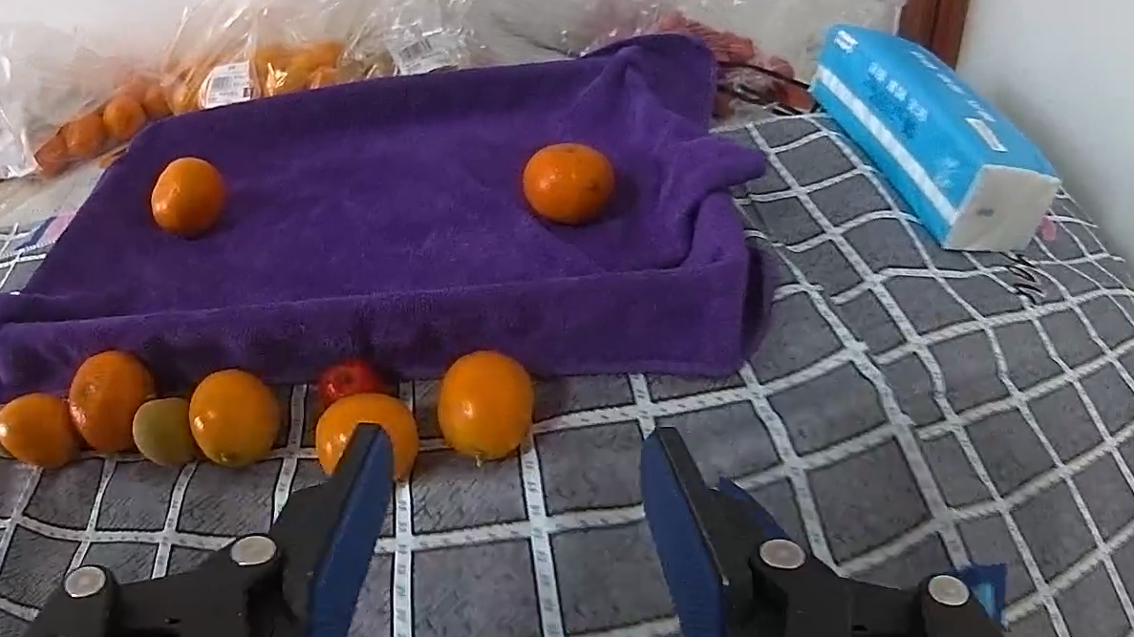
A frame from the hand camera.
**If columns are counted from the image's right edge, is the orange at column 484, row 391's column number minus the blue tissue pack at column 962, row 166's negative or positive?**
Positive.

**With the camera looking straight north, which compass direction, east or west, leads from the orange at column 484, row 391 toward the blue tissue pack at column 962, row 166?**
East.

